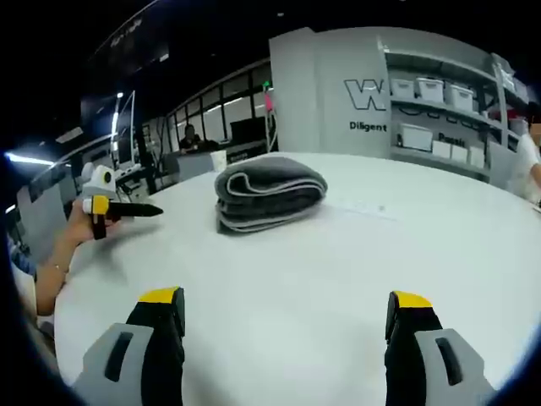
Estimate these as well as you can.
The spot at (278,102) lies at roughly 93 in from the camera.
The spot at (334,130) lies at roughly 90 in from the camera.
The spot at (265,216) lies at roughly 11 in from the camera.
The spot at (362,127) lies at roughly 82 in from the camera.
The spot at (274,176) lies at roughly 10 in from the camera.
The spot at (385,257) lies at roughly 8 in from the camera.
